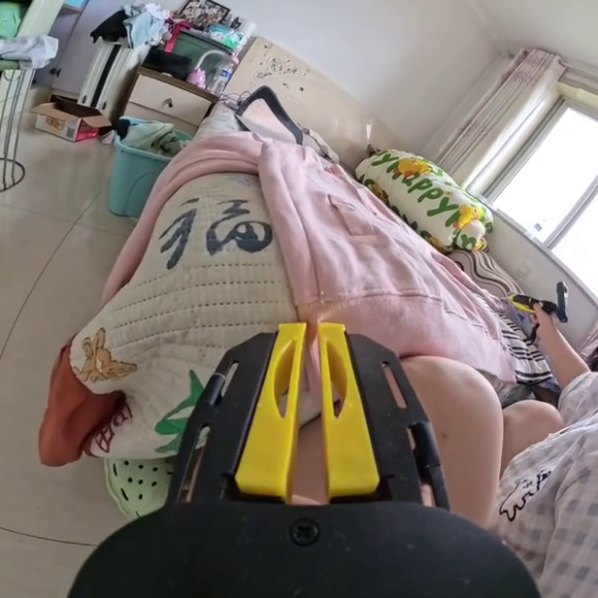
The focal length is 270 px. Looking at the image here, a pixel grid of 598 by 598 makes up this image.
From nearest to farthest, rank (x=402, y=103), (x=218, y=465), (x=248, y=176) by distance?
(x=218, y=465) → (x=248, y=176) → (x=402, y=103)

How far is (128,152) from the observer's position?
79.9 cm

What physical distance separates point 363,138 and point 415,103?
71.9 centimetres

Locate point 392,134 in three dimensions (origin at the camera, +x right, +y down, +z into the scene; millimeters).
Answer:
(955, -1735, 2457)

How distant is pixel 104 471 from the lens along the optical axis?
37.8 centimetres

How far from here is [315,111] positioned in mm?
2150

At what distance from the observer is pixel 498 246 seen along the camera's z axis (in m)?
1.83

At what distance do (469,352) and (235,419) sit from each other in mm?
378

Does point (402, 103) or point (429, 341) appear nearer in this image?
point (429, 341)

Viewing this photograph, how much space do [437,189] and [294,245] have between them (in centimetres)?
197.1

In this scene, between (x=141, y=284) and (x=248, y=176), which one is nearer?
(x=141, y=284)

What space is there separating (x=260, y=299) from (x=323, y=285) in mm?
47

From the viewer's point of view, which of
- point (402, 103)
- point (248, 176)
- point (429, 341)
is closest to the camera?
point (429, 341)

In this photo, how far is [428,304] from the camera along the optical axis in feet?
0.89

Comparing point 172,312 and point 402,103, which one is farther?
point 402,103

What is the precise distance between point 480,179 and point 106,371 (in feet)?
9.58

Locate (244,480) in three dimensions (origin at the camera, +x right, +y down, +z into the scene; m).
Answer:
(-0.014, 0.045, 0.058)

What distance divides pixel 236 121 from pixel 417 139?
231.7 centimetres

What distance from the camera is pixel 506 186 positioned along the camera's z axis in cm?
202.2

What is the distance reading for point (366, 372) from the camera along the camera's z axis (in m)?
0.09

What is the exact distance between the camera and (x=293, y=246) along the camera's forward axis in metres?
0.21

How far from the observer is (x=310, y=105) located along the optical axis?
2.11m

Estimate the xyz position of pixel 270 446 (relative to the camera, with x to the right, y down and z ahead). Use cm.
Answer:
(-0.8, 4.0, 6.8)
